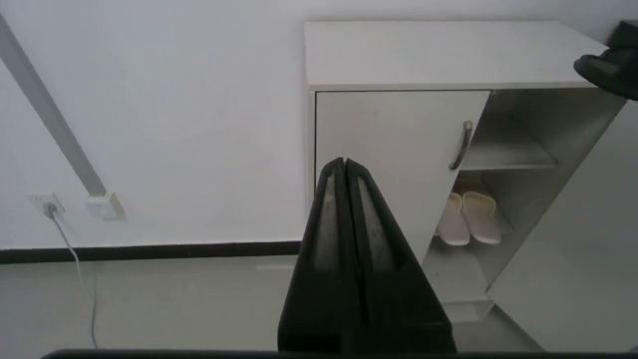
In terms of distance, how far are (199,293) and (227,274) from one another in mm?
113

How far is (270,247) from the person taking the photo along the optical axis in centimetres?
122.9

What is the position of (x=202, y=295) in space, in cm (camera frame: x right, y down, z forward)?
(-40.6, 39.8, 114.6)

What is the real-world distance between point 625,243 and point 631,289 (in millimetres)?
103

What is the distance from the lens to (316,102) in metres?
0.49

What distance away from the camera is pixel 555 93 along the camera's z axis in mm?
730

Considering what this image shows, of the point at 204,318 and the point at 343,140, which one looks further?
the point at 204,318

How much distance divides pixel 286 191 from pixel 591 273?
80.6cm

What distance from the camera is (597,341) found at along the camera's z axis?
755mm

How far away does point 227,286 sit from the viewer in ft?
3.84

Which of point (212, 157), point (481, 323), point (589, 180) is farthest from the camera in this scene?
point (481, 323)

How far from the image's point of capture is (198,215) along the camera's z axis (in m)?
1.11

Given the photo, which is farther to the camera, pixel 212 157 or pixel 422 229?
pixel 212 157

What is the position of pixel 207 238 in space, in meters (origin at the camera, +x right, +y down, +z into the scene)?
(-0.404, 0.204, 1.194)

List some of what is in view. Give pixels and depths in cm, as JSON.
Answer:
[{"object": "shelf", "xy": [508, 234], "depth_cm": 91.2}]

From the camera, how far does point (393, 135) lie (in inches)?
21.57

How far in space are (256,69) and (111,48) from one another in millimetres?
325

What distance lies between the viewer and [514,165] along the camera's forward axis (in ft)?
2.39
